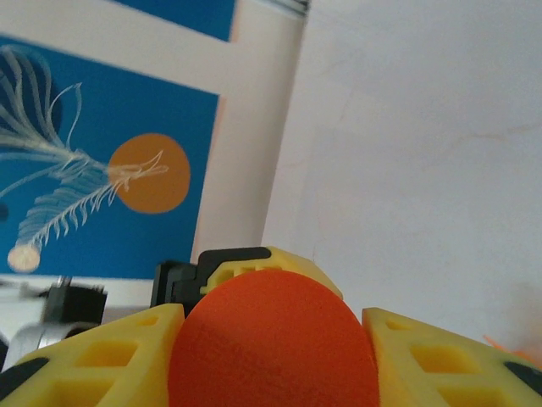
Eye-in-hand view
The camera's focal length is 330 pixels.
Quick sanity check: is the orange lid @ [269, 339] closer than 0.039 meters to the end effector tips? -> Yes.
